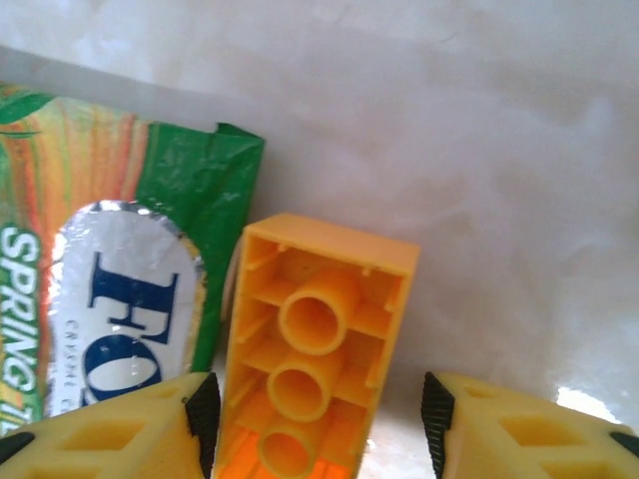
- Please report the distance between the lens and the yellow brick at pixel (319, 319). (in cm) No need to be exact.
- roughly 8cm
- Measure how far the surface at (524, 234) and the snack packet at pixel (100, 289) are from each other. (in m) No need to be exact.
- roughly 0.09m
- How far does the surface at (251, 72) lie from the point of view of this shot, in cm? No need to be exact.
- roughly 9cm
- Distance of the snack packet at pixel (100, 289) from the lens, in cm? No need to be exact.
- roughly 9cm
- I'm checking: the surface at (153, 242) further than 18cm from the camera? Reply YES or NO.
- NO
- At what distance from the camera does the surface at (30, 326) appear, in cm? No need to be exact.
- roughly 10cm
